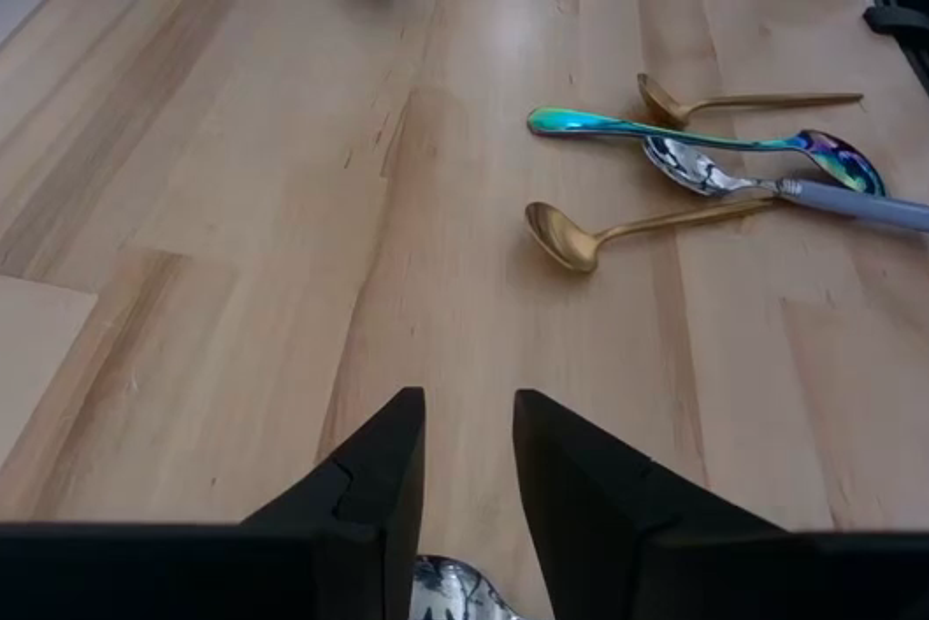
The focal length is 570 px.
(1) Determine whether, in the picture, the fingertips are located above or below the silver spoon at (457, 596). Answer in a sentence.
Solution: The fingertips appear above the silver spoon at (457, 596) in the picture.
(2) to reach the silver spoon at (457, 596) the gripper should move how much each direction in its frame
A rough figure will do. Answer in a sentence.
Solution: Getting the fingertips onto the silver spoon at (457, 596) requires moving 0 inches to the left, 3 inches down and 1 inch forward.
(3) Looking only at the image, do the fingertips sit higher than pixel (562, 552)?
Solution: Yes.
